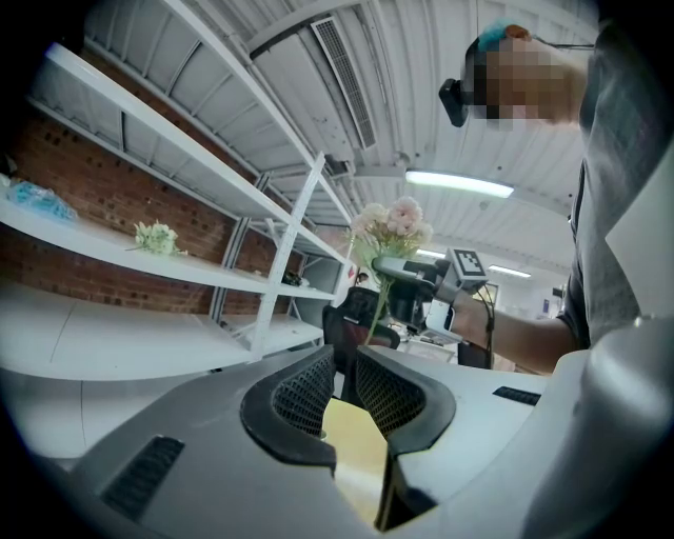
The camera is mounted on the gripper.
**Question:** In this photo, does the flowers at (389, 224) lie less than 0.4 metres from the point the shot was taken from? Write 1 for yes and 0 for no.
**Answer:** 1

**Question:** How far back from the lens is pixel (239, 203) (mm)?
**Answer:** 766 millimetres

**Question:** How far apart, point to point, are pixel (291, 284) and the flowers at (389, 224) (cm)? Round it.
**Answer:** 111 centimetres

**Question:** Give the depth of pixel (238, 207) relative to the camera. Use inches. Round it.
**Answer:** 34 inches

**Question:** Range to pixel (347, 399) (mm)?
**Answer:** 794 millimetres

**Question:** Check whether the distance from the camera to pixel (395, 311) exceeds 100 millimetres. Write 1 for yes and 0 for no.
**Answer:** 1

